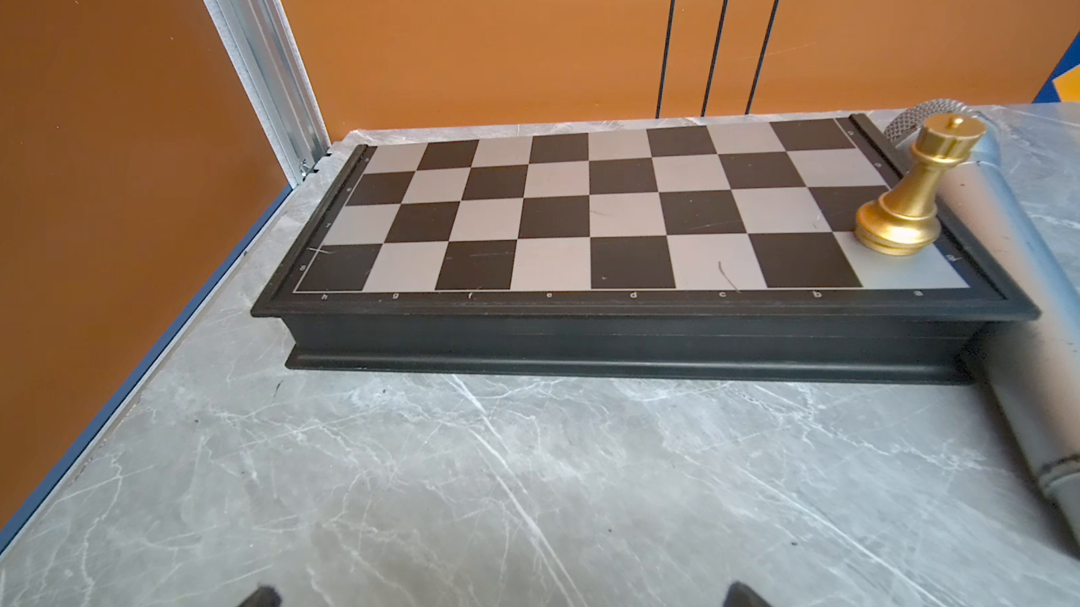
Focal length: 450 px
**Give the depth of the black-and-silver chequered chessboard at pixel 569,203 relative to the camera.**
Depth: 24.0 centimetres.

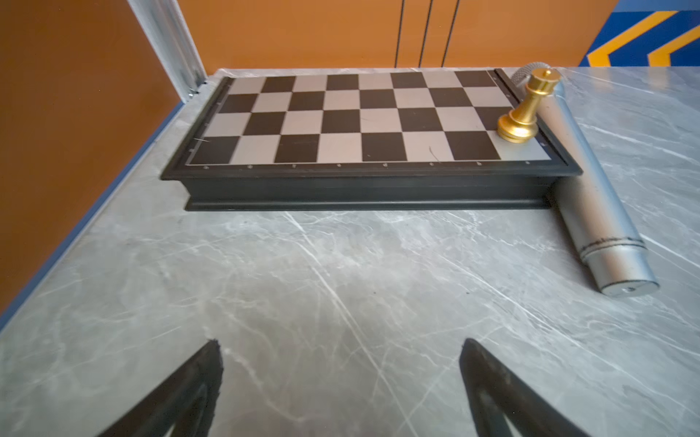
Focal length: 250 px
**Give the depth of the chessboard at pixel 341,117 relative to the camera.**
Depth: 23.0 centimetres.

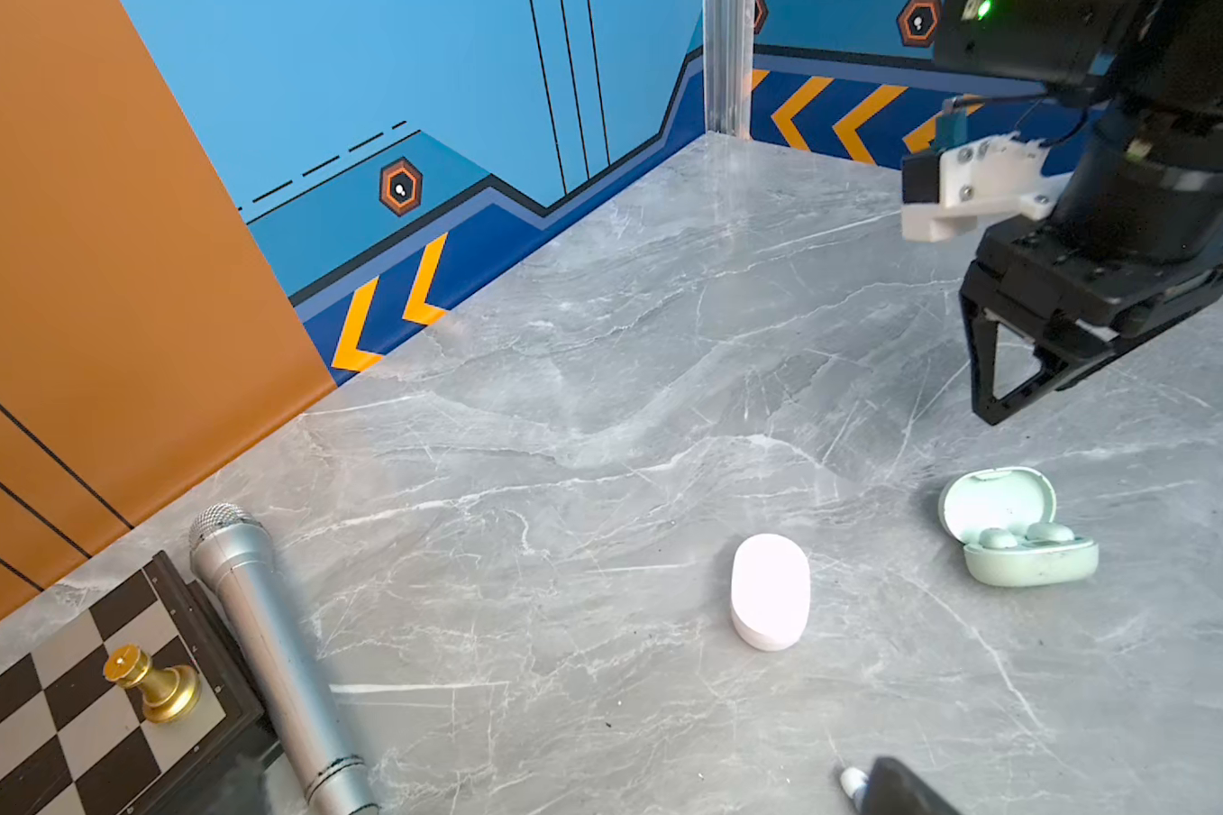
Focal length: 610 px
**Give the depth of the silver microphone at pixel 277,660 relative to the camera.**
Depth: 34.6 centimetres.

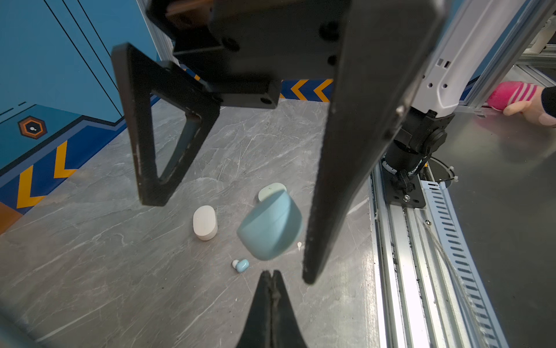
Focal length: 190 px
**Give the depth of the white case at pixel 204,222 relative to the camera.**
Depth: 35.1 centimetres.

